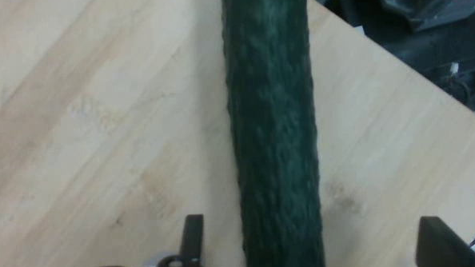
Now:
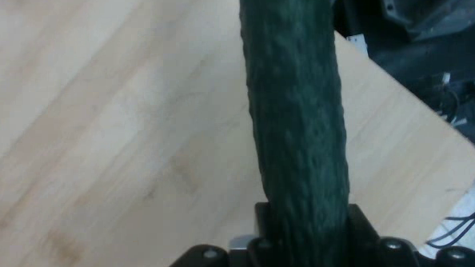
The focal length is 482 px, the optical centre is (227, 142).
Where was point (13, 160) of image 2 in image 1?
out of view
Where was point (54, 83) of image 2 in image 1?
out of view
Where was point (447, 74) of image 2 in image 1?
[455, 64]
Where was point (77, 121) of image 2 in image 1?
[25, 137]
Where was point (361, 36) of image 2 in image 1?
[360, 28]
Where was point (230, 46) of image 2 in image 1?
[206, 36]
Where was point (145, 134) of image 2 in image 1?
[109, 147]
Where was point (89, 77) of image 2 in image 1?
[37, 82]
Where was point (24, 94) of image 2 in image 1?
out of view
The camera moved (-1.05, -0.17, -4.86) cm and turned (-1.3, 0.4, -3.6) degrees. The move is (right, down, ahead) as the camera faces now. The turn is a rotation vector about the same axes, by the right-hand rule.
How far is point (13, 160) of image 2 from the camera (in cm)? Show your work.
Same point in image 1: out of view, so can't triangulate
Estimated depth ≈ 27.2 cm
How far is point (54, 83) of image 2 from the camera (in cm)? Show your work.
Same point in image 1: out of view, so can't triangulate
Estimated depth ≈ 27.7 cm
